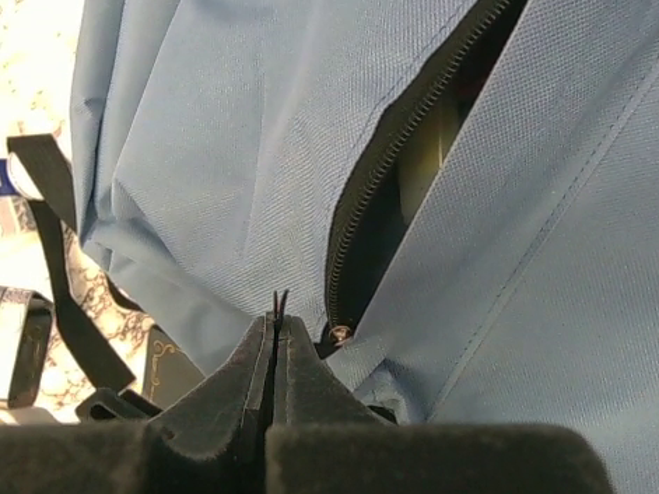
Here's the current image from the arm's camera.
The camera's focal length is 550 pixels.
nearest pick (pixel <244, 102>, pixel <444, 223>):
Pixel <444, 223>
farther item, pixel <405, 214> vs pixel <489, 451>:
Pixel <405, 214>
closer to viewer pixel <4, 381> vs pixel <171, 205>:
Pixel <4, 381>
